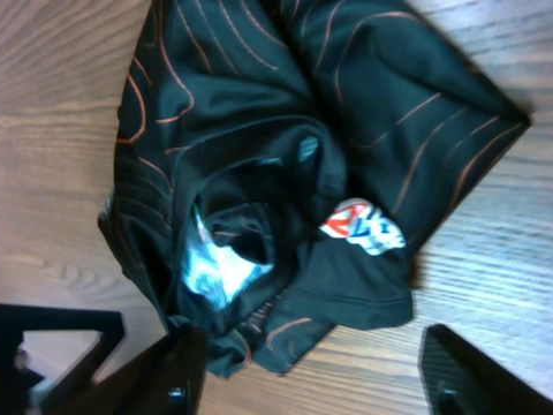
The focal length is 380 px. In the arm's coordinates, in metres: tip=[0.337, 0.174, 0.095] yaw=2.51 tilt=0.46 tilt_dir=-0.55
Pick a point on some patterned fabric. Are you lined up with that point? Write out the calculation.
Patterned fabric: at (307, 104)
Where the gripper would land: (397, 212)
Gap right in the image ≈ -0.041 m
Gap up in the image ≈ 0.042 m
Image right, in the arm's axes = (cos(yaw), sin(yaw)) = (cos(2.51), sin(2.51)) = (-0.807, 0.590)
Image up, in the arm's axes = (-sin(yaw), cos(yaw)) = (-0.590, -0.807)
Move = gap right * image right + gap up * image up = -0.041 * (-0.807, 0.590) + 0.042 * (-0.590, -0.807) = (0.008, -0.058) m
Goal = tip + move = (0.337, 0.174) + (0.008, -0.058) = (0.345, 0.116) m
Length of the move = sqrt(0.008^2 + (-0.058)^2) = 0.059 m
Lined up (within 0.02 m)? 0.059 >= 0.02, so no
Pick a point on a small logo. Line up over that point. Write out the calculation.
Small logo: at (357, 224)
Where the gripper would land: (397, 212)
Gap right in the image ≈ -0.015 m
Gap up in the image ≈ -0.008 m
Image right, in the arm's axes = (cos(yaw), sin(yaw)) = (cos(2.51), sin(2.51)) = (-0.807, 0.590)
Image up, in the arm's axes = (-sin(yaw), cos(yaw)) = (-0.590, -0.807)
Move = gap right * image right + gap up * image up = -0.015 * (-0.807, 0.590) + (-0.008) * (-0.590, -0.807) = (0.017, -0.002) m
Goal = tip + move = (0.337, 0.174) + (0.017, -0.002) = (0.354, 0.172) m
Length of the move = sqrt(0.017^2 + (-0.002)^2) = 0.017 m
Lined up before moving (within 0.02 m)? 0.017 < 0.02, so yes
